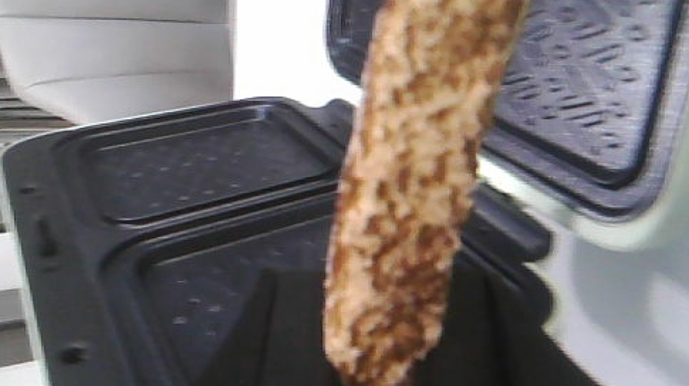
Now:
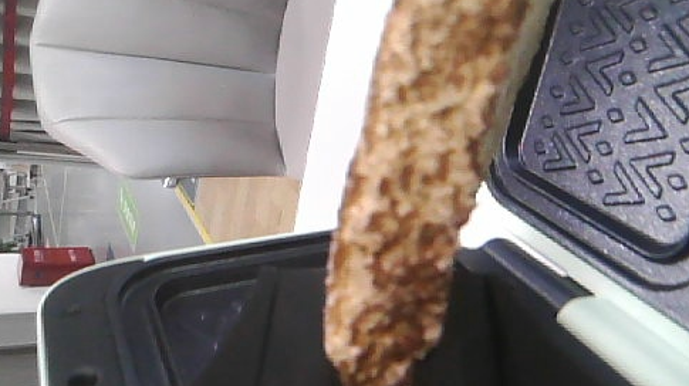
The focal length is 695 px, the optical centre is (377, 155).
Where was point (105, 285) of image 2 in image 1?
[40, 148]
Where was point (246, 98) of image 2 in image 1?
[202, 49]
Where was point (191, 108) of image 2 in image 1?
[151, 63]
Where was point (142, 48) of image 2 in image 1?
[98, 11]
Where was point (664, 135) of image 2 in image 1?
hidden
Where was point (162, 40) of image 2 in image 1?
[116, 1]
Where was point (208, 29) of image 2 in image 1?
out of view
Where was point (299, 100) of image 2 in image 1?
hidden
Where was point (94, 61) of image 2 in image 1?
[54, 27]
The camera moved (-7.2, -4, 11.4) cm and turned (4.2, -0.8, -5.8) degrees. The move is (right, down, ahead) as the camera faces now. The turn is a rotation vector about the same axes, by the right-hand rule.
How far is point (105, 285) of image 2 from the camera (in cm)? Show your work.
Match in image 1: (40, 148)
Lens distortion: small
With the camera's turn undone = (40, 148) rotated by (-4.2, 0.8, 5.8) degrees = (52, 165)
Parallax in y = 165 − 285 = -120 px
Pixels from centre = 165 − 155 = 10 px
Depth = (focal length × move down − pixels from centre × move ahead) ÷ parallax = (695 × (-4) − 10 × 11.4) ÷ (-120) = (-2780 − 114) ÷ (-120) = -2894 ÷ (-120) = 24.1 cm
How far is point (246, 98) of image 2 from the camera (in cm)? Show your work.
Match in image 1: (202, 49)
Lens distortion: small
With the camera's turn undone = (202, 49) rotated by (-4.2, 0.8, 5.8) degrees = (223, 84)
Parallax in x = 223 − 246 = -23 px
Pixels from centre = 223 − 377 = -154 px
Depth = (focal length × move right − pixels from centre × move ahead) ÷ parallax = (695 × (-7.2) − (-154) × 11.4) ÷ (-23) = (-5004 − (-1755.6)) ÷ (-23) = -3248.4 ÷ (-23) = 141.2 cm
